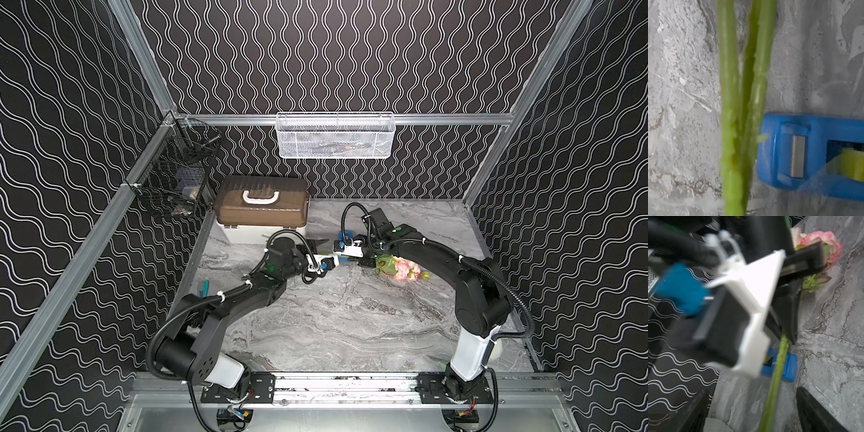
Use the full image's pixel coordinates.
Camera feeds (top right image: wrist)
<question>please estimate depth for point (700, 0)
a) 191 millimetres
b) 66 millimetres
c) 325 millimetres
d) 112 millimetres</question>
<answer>a</answer>
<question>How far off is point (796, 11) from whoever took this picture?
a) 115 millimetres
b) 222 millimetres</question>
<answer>b</answer>
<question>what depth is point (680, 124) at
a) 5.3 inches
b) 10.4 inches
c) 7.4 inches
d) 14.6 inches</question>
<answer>c</answer>
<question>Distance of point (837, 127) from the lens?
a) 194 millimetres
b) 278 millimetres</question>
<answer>a</answer>
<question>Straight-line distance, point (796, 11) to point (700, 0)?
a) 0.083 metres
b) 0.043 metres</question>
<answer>a</answer>
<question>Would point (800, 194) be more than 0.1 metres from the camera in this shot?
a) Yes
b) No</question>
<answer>a</answer>
